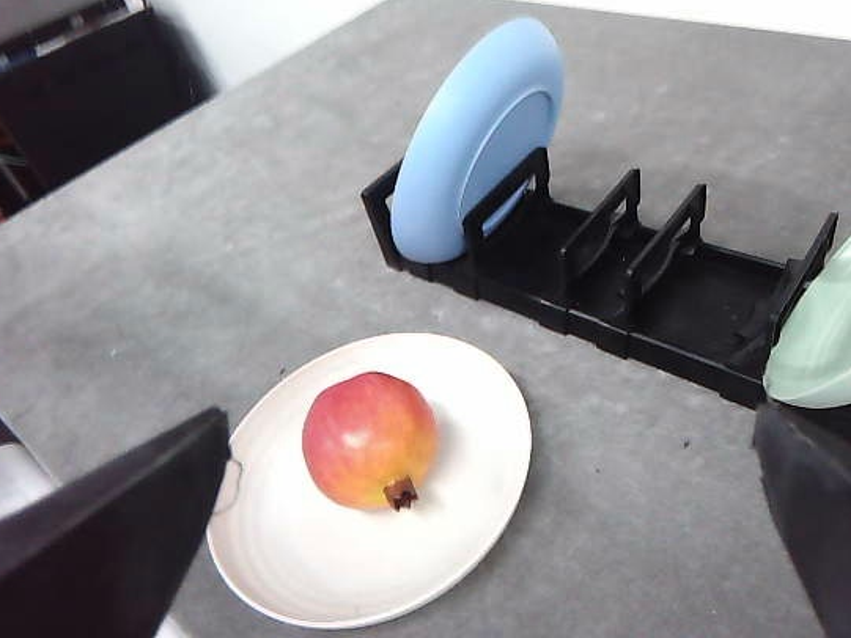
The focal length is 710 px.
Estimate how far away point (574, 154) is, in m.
0.684
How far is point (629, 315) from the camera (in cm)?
47.0
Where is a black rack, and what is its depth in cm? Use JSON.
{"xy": [672, 300], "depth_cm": 50.8}
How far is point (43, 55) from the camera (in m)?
1.510
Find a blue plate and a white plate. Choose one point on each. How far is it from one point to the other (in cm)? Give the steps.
Blue plate: at (494, 110), depth ≈ 46.6 cm
White plate: at (315, 563), depth ≈ 8.3 cm
Gap across the image ≈ 13.5 cm
Depth gap = 46.6 − 8.3 = 38.3 cm
Total distance = √(gap across the image² + depth gap²) = √(13.5² + 38.3²) = 40.6 cm
